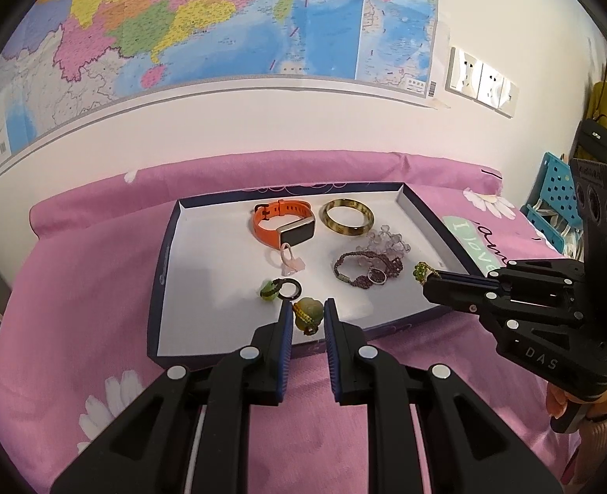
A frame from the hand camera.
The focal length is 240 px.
Is the spot at (312, 233) in excess of 20 centimeters from the lens? Return a boolean.
Answer: True
What depth would a depth sensor at the camera report for the tray at (158, 306), in centimetres? No need to be exact.
Answer: Roughly 16 centimeters
The spot at (461, 358) vs the spot at (201, 216): is the first one nearer the camera? Return a boolean.
Answer: True
From the camera's viewpoint, is the spot at (361, 217) closer in than the spot at (441, 361)? Return a boolean.
Answer: False
Distance of the spot at (139, 208) from the lens, in centimetres? No need to be exact.
Answer: Roughly 30 centimeters
please estimate depth for the spot at (200, 53)
Report lengths in centimetres. No need to be exact.
Answer: Roughly 21 centimeters
